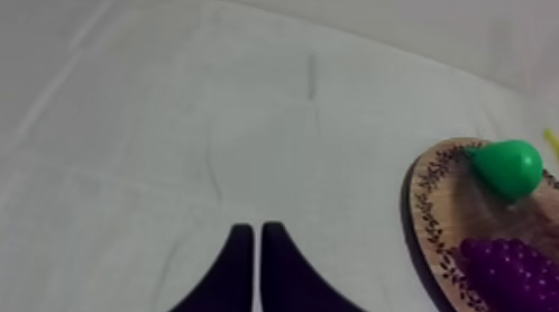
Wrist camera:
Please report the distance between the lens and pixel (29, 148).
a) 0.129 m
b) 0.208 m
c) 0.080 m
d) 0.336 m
d) 0.336 m

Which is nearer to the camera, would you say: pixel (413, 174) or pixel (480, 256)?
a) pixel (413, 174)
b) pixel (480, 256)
b) pixel (480, 256)

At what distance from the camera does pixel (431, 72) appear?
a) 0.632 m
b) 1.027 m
a) 0.632 m

